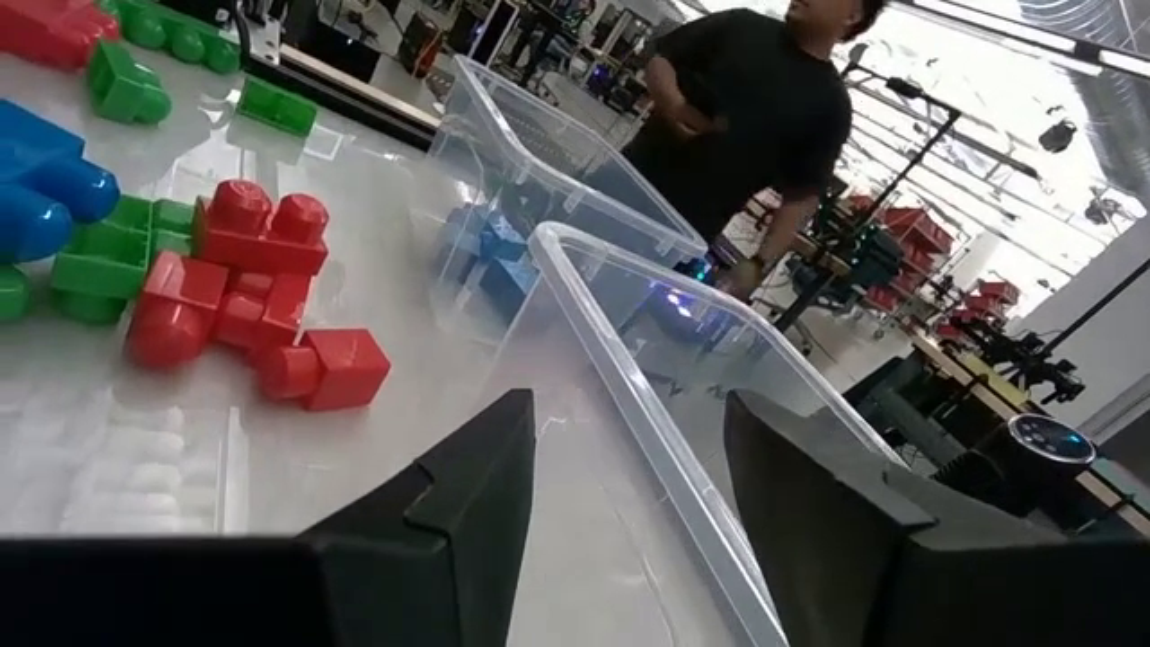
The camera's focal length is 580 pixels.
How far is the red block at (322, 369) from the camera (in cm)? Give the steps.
Physical span ≈ 4.1 cm
Edges: (320, 332), (326, 409)
Apparent span = √((326 - 320)² + (409 - 332)²) = 77 px
Distance = focal length × physical span / apparent span = 580 × 4.1 / 77 = 30.9 cm
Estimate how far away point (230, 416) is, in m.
0.276
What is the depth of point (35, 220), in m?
0.226
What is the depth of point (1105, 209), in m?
3.647
